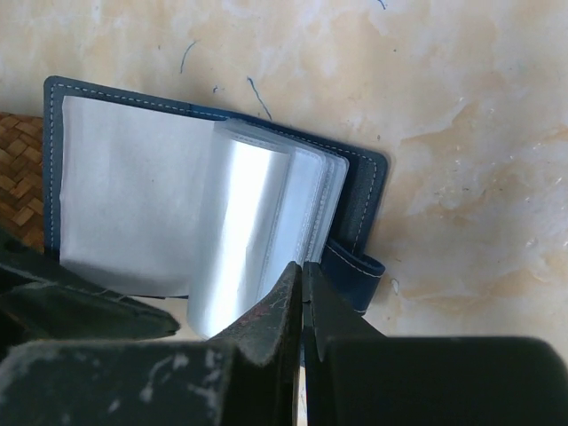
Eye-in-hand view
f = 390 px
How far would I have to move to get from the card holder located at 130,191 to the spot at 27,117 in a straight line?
about 15.7 cm
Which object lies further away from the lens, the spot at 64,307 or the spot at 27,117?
the spot at 27,117
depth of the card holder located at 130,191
about 18.3 cm
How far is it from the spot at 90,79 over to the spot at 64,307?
about 15.3 cm
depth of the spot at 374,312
about 15.8 cm
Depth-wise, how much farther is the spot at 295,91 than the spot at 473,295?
about 3.5 cm
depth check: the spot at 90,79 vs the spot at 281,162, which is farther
the spot at 90,79
